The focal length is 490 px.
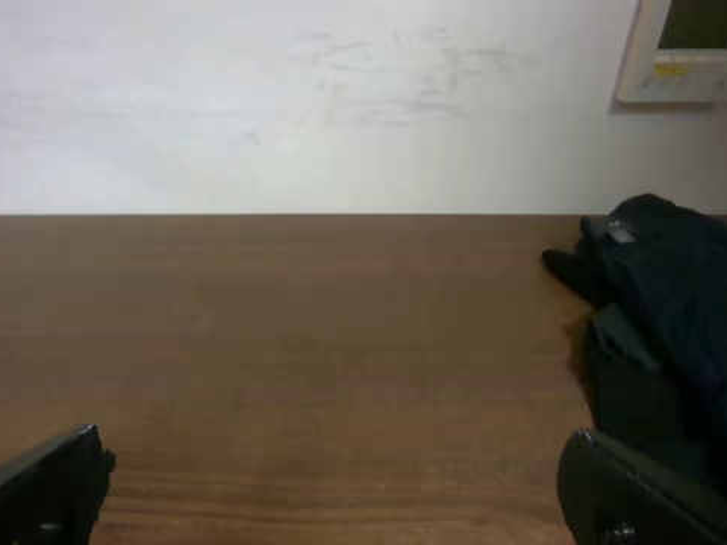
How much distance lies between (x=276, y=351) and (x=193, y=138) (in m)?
0.325

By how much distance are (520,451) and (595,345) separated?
0.124m

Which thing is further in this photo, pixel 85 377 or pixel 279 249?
pixel 279 249

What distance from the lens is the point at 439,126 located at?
58.7 cm

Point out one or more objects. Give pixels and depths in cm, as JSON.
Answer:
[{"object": "pale panel", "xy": [708, 46], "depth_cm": 56.3}]

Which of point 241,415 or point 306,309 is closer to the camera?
point 241,415

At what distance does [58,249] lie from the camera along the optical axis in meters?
0.499

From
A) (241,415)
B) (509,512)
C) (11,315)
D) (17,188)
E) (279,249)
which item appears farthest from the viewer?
(17,188)

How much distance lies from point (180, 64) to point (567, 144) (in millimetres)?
462

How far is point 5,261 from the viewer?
1.554 feet

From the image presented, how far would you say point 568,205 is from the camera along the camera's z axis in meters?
0.653

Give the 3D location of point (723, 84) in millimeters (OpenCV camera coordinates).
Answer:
(412, -217, 586)

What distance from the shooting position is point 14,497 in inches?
2.57

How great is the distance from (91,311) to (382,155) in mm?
365

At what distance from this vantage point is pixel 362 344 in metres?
0.388

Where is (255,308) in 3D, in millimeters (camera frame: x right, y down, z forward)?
(-94, 31, 422)

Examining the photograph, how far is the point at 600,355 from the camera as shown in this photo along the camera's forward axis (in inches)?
14.81

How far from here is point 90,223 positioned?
0.555 meters
